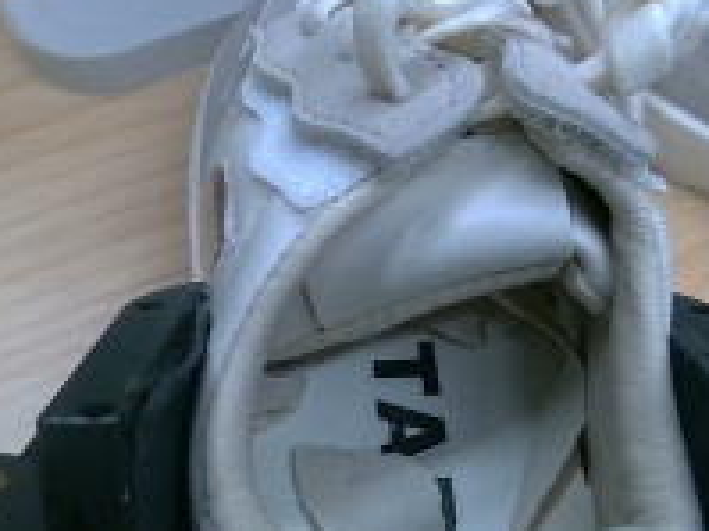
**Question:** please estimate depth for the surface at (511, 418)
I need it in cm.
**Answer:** 9.4 centimeters

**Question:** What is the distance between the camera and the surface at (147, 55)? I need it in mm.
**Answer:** 184 millimeters

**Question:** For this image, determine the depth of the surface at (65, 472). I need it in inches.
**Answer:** 2.6 inches

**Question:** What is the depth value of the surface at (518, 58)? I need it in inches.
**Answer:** 3.2 inches

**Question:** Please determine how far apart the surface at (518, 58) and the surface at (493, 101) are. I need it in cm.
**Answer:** 0.5 centimeters

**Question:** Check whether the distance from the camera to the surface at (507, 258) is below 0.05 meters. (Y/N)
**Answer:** N

